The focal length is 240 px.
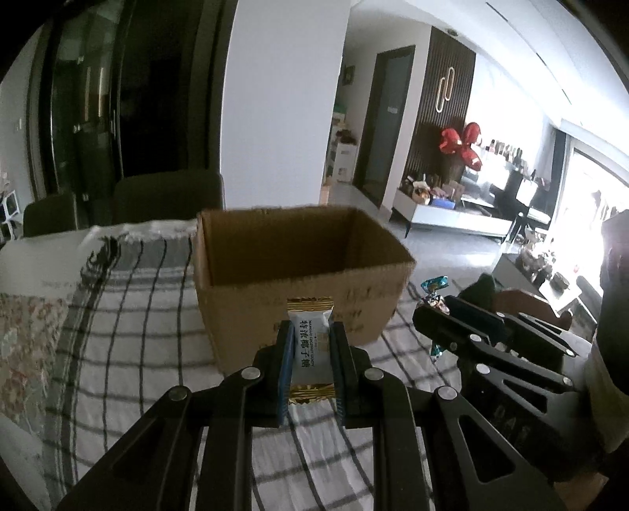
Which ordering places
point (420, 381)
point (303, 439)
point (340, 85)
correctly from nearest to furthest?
point (303, 439) < point (420, 381) < point (340, 85)

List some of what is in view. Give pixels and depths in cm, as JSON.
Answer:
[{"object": "checked-cloth worktop", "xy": [130, 315], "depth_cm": 30.4}, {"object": "white-and-gold candy packet", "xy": [311, 350], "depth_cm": 11.3}, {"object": "open cardboard box", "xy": [299, 256], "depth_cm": 37.0}]

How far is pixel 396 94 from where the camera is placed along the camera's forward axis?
2226 millimetres

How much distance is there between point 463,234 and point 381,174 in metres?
1.32

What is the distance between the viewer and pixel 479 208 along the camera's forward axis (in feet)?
8.03

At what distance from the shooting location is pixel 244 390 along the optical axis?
6.9 centimetres

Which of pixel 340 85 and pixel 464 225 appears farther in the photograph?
pixel 340 85

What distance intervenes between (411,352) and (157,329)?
38.5 cm

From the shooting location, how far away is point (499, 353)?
0.09 metres

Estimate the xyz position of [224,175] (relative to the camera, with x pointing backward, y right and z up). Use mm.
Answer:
(-1197, -479, 506)

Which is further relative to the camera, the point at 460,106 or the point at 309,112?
the point at 460,106

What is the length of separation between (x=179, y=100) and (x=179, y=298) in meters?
1.35

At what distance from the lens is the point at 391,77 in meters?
2.23

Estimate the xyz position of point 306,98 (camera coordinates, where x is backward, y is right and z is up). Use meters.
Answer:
(-1.046, -0.028, 0.884)

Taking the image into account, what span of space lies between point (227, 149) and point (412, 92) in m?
2.00

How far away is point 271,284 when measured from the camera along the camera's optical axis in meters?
0.20

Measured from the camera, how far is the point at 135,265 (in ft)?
1.30

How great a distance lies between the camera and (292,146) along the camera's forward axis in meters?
1.20
